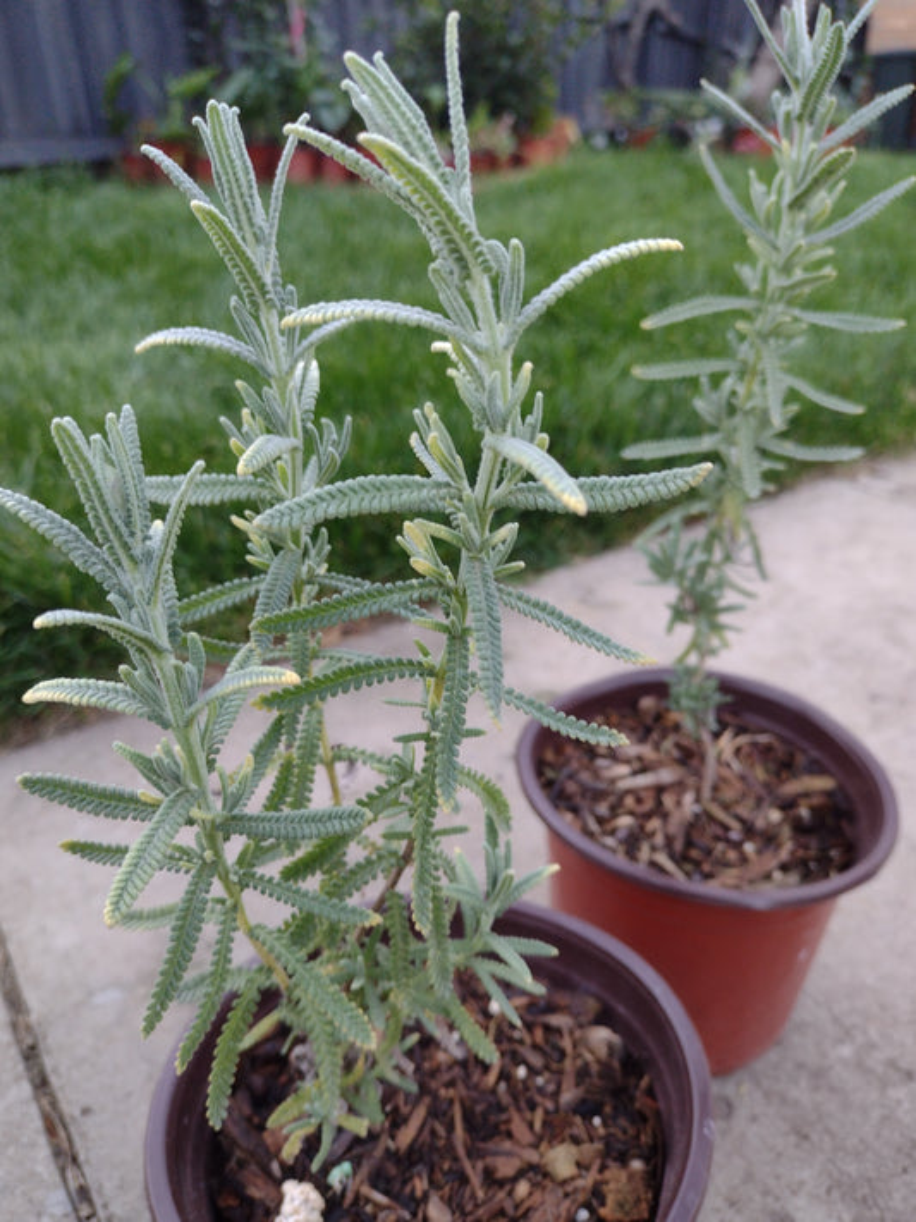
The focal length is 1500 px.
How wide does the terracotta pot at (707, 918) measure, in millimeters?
148
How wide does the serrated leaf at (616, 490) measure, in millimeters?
9
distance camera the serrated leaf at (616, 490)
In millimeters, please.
374
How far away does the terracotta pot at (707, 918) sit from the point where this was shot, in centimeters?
54.1
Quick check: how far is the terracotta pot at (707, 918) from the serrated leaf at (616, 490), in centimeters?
22.5
